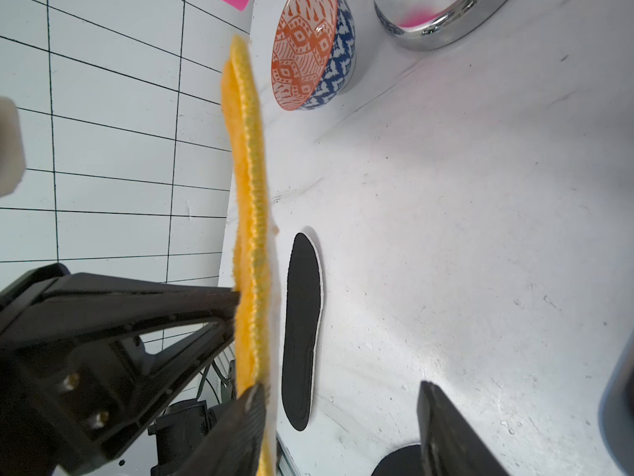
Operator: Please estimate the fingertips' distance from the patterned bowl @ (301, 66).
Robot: 32.4 cm
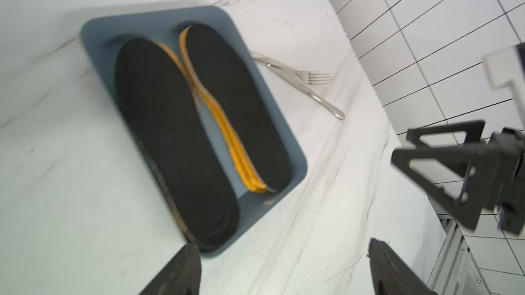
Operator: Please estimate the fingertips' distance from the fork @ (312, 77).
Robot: 40.1 cm
